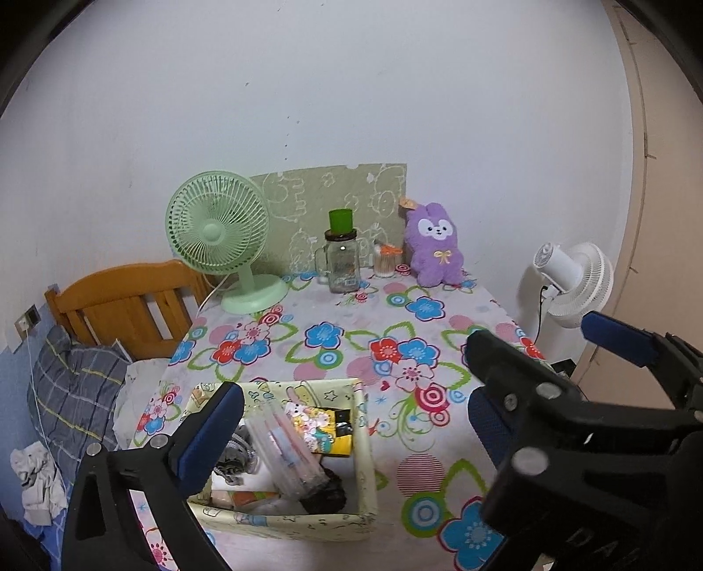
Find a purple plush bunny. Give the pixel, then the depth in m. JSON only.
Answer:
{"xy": [435, 246], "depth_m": 0.615}

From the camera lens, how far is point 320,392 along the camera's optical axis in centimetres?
27.8

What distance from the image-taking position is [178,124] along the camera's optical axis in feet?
1.563

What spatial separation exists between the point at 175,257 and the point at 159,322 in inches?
10.64

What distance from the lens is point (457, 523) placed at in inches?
8.05

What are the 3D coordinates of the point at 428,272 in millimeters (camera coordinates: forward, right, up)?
(622, 176, 82)

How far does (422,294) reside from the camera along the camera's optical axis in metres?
0.610

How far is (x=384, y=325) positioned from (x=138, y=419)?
1.842 feet

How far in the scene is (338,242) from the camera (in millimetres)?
575

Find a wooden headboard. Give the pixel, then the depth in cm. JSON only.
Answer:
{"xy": [128, 303], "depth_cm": 68.7}

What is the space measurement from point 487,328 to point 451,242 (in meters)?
0.247

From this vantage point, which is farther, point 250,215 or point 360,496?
point 250,215

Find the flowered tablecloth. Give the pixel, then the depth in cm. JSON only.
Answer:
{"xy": [334, 303], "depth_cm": 60.0}

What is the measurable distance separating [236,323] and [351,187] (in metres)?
0.432

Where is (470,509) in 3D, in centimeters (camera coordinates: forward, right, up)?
(21.6, 12.9, -22.3)

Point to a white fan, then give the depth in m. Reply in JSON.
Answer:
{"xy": [571, 281], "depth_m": 0.620}

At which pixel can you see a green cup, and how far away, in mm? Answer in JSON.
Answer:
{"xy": [340, 221], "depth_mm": 560}

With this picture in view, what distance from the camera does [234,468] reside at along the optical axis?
8.08 inches

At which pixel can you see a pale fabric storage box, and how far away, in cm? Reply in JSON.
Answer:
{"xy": [367, 443], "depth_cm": 21.4}

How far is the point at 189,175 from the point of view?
22.01 inches

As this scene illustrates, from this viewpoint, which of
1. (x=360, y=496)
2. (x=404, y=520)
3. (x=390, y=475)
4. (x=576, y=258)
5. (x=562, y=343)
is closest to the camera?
(x=360, y=496)

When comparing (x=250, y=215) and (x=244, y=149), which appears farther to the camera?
(x=244, y=149)

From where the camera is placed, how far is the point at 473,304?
56.1cm
